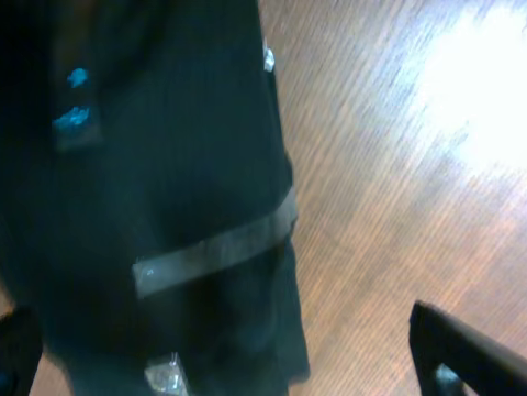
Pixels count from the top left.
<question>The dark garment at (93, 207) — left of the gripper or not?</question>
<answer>Yes</answer>
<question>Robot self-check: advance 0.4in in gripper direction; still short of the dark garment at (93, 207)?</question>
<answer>Yes</answer>
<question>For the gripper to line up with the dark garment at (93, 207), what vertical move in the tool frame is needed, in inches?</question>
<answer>1in up</answer>
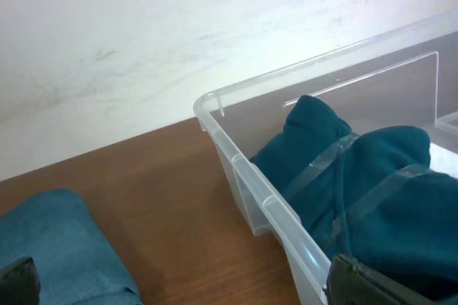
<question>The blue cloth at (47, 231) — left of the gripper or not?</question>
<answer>Yes</answer>
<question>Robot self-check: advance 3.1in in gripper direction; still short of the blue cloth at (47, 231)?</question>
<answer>Yes</answer>
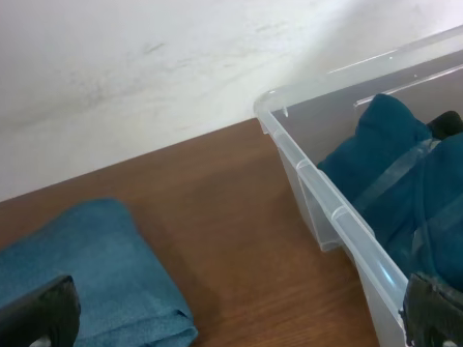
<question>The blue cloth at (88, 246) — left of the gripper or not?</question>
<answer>Yes</answer>
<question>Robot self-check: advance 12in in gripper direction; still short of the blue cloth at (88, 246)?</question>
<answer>No</answer>
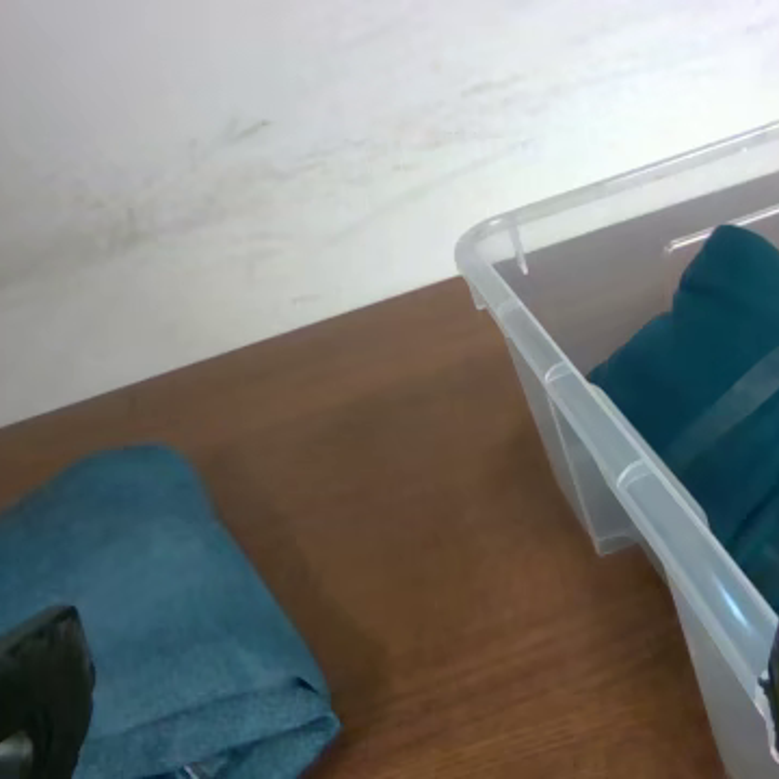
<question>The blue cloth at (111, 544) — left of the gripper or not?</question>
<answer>Yes</answer>
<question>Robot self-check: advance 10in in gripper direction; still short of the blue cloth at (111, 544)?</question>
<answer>No</answer>
